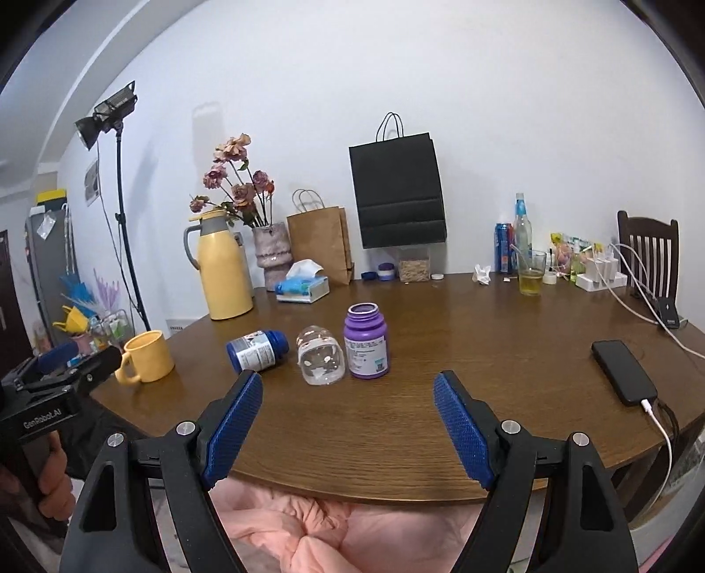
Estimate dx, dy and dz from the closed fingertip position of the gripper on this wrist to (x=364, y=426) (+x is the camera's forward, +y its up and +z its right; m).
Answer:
(0.157, -0.107, 0.018)

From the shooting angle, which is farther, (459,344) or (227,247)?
(227,247)

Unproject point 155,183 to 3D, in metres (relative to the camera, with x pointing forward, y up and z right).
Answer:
(1.079, 0.623, -1.030)

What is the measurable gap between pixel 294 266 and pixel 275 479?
27.20 inches

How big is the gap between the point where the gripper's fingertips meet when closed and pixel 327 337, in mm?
260

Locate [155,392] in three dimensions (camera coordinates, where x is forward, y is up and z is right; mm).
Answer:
(377, -167, -346)

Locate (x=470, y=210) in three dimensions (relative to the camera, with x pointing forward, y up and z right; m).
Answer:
(0.791, 0.294, 0.403)

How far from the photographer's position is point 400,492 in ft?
0.635

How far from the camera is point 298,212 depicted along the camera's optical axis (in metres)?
0.947

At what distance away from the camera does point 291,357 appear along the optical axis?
0.468 metres

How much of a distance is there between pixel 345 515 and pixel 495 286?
0.666 meters

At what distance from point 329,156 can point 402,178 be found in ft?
0.998

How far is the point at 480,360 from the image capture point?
1.208 ft

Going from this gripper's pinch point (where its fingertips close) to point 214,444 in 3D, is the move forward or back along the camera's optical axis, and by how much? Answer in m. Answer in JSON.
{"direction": "back", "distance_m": 0.061}

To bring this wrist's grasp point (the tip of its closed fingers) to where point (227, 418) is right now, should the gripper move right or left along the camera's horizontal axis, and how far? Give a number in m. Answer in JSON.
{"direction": "left", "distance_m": 0.043}

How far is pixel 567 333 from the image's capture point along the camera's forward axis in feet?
1.238

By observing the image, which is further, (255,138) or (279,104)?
(255,138)

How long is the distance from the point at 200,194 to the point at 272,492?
1188 mm

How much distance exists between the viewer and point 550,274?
634mm

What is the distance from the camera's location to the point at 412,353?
1.390 ft

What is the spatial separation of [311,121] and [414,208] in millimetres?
507

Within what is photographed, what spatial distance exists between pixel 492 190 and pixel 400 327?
596mm

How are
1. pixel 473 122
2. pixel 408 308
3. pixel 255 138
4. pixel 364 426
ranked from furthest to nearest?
pixel 255 138, pixel 473 122, pixel 408 308, pixel 364 426

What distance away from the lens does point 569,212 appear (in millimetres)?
676

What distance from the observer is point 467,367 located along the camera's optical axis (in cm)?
35.9

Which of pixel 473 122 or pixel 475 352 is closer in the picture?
pixel 475 352

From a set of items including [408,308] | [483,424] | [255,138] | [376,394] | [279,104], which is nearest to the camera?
[483,424]
